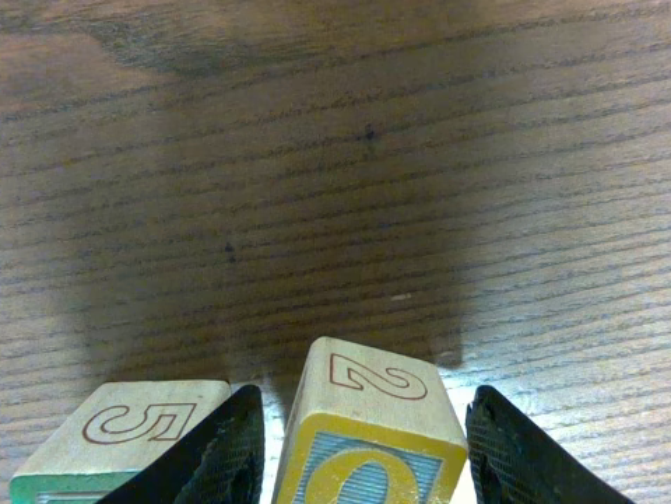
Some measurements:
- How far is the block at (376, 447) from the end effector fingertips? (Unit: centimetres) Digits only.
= 1.7
